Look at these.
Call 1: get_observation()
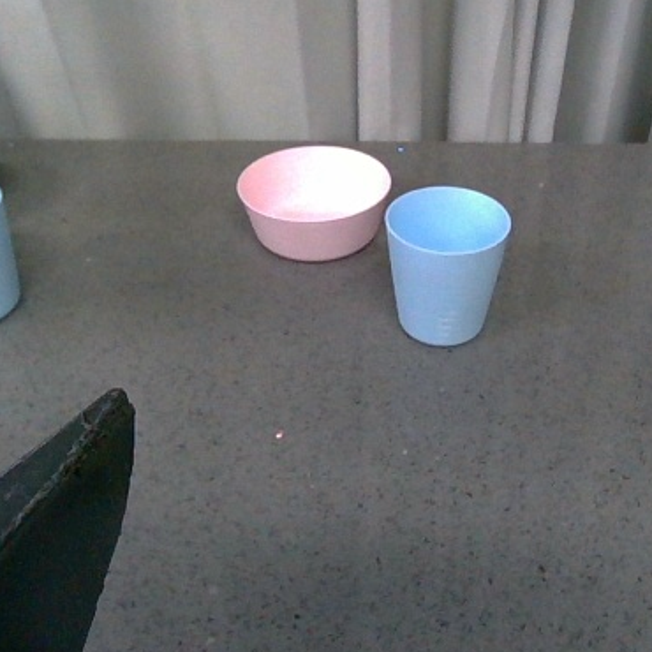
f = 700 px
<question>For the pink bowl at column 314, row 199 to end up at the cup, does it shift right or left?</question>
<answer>right</answer>
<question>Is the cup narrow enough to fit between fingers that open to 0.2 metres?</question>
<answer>Yes</answer>
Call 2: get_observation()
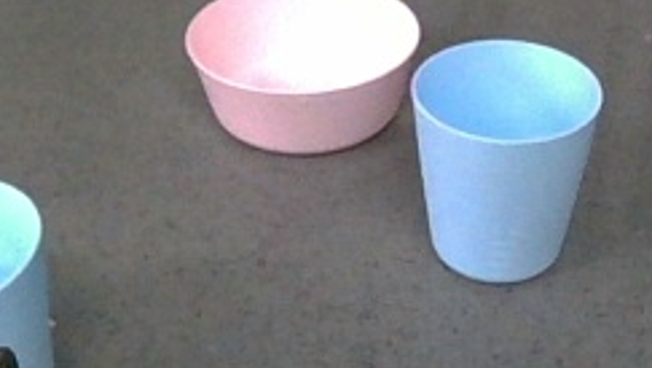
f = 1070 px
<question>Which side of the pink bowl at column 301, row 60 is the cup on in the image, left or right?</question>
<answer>right</answer>
